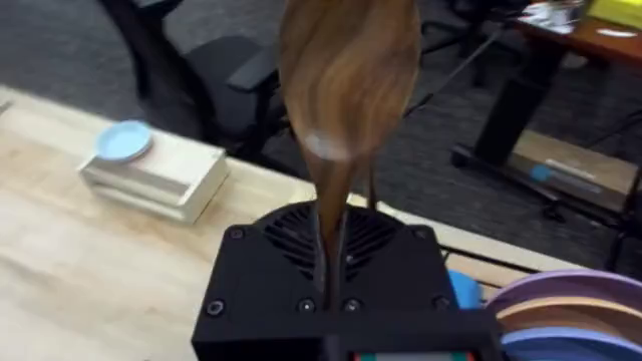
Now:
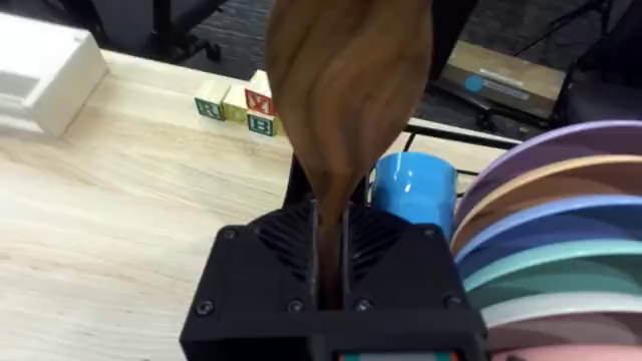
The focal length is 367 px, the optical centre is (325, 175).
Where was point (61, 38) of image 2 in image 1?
[205, 155]
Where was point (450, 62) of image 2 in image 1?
[516, 151]
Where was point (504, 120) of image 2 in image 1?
[572, 213]
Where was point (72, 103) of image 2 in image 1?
[204, 199]
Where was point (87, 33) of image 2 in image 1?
[221, 150]
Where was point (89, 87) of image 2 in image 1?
[216, 187]
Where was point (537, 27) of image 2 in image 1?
[613, 118]
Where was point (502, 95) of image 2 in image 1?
[571, 186]
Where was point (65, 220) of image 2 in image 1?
[192, 286]
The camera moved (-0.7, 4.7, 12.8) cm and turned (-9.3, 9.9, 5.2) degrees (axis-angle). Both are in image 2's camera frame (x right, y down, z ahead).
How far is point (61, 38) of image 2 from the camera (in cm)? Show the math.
In image 1: (205, 155)
Lens distortion: small
Without the rotation = (205, 155) rotated by (9.3, -9.9, -5.2) degrees = (122, 105)
Disparity in y = 105 - 38 = 67 px
Pixels from centre = 105 - 175 = -70 px
Depth = (focal length * move down - pixels from centre * move ahead) / disparity = (367 * 4.7 - (-70) * 12.8) / 67 = (1724.9 - (-896)) / 67 = 2620.9 / 67 = 39.1 cm
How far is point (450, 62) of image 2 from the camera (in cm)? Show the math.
In image 1: (516, 151)
Lens distortion: small
Without the rotation = (516, 151) rotated by (9.3, -9.9, -5.2) degrees = (440, 80)
Disparity in y = 80 - 62 = 18 px
Pixels from centre = 80 - 175 = -95 px
Depth = (focal length * move down - pixels from centre * move ahead) / disparity = (367 * 4.7 - (-95) * 12.8) / 18 = (1724.9 - (-1216)) / 18 = 2940.9 / 18 = 163.4 cm
